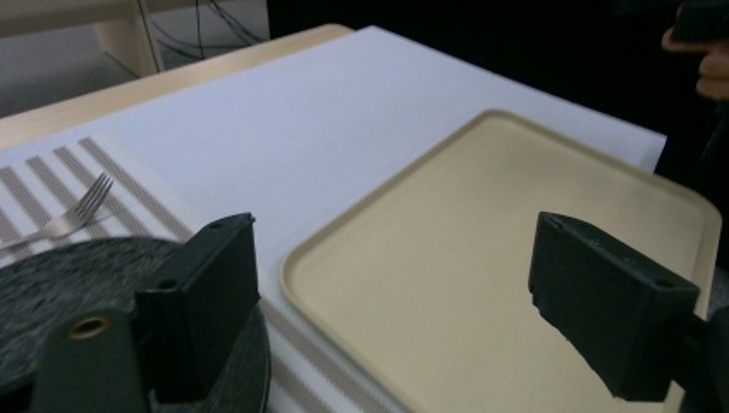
[request] Which object has the greater depth, the spot at pixel (334, 131) or the spot at pixel (7, 238)?
[reply] spot at pixel (334, 131)
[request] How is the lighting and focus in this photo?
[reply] Dim and slightly blurry
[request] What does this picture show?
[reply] An open dark gripper is above a table with a white surface, holding an empty beige tray, a dark round plate or mat, and a fork on a striped placemat.
[request] If I drew a straight line from the beige tray at (518, 258) to the plate at (54, 284), how long would it be (centimeters)? Roughly is fine. Just the number.
[reply] 35
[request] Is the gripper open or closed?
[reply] Open
